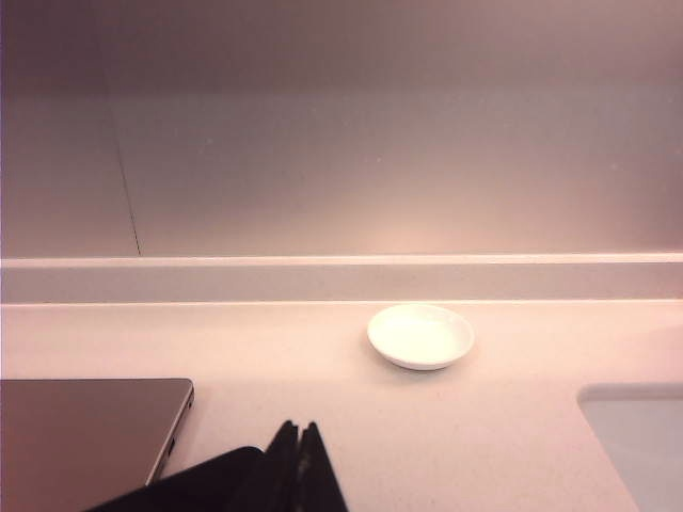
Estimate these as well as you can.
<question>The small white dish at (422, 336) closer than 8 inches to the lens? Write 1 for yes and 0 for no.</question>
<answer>0</answer>
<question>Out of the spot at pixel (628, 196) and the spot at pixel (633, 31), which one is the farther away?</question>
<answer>the spot at pixel (628, 196)</answer>
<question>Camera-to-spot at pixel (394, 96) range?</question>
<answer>19.4 inches</answer>
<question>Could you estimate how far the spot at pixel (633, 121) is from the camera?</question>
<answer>19.7 inches</answer>
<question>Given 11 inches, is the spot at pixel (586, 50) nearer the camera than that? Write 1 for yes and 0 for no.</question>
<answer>0</answer>
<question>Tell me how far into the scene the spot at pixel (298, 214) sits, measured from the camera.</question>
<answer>21.5 inches</answer>
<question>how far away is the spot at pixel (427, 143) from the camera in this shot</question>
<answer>20.1 inches</answer>
